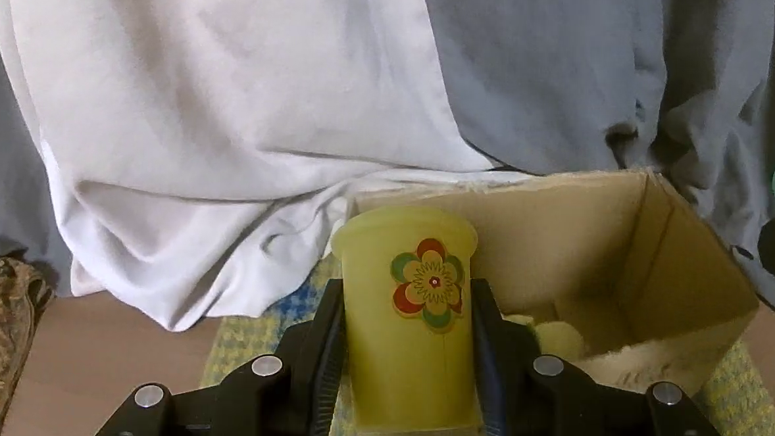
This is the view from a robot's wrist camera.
In the real world, how wide is the yellow cup at (405, 259)? Tell me briefly.
Maybe 1.2 in.
What's the range from the camera to the yellow cup at (405, 259)? Answer in a sentence.
It's roughly 3.9 in from the lens.
